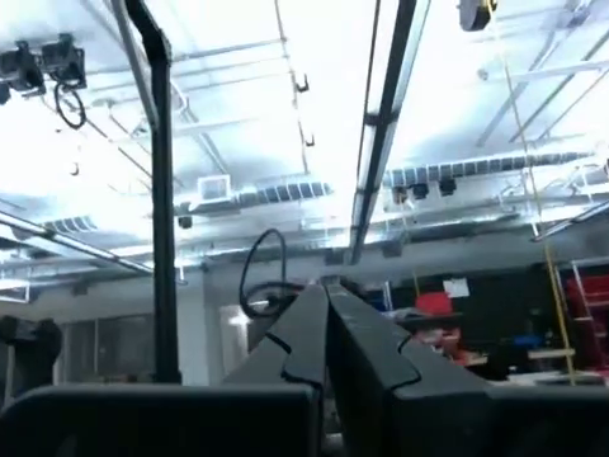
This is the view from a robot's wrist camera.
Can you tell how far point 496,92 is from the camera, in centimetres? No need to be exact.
297cm.
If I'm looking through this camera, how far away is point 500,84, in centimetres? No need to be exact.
289cm.
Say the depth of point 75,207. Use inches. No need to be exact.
144in.
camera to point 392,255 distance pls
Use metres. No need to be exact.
4.35m.
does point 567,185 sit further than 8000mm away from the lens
No.
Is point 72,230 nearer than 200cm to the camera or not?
No.
